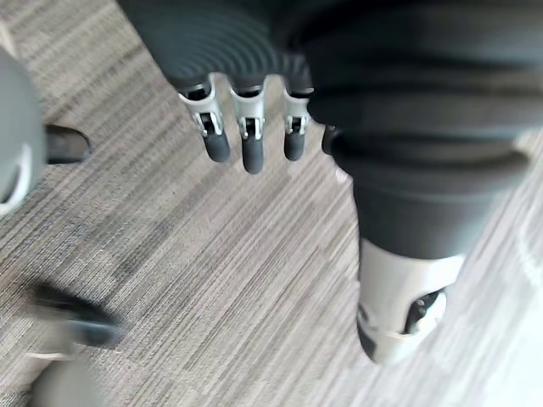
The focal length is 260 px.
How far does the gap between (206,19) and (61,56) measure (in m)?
0.59

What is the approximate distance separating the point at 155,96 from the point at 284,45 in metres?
0.57

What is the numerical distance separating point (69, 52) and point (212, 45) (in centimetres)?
58.4

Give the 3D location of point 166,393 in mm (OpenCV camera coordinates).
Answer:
(-261, 434, 602)

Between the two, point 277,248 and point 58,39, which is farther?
point 277,248

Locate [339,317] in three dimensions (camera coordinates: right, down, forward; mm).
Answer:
(205, 362, 856)

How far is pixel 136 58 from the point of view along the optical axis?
1.683ft

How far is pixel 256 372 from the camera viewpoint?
0.72 m

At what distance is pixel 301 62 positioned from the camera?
6.6 cm

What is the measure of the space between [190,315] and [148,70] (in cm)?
54.0

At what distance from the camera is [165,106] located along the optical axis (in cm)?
54.5

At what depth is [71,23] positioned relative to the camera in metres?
0.46

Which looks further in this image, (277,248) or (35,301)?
(277,248)

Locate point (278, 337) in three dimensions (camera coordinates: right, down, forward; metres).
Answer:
(0.001, 0.370, 0.742)

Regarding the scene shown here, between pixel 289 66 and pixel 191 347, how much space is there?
0.70 metres

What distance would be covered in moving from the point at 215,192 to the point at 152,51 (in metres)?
0.55

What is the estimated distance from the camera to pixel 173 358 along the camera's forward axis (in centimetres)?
60.2

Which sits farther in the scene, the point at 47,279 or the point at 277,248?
the point at 277,248

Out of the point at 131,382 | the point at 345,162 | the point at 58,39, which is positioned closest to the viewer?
the point at 345,162

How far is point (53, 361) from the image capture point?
0.49 metres

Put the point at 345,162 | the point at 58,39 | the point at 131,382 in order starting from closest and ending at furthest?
the point at 345,162 < the point at 58,39 < the point at 131,382

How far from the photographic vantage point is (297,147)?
0.20 meters

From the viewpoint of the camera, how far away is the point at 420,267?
0.06 m
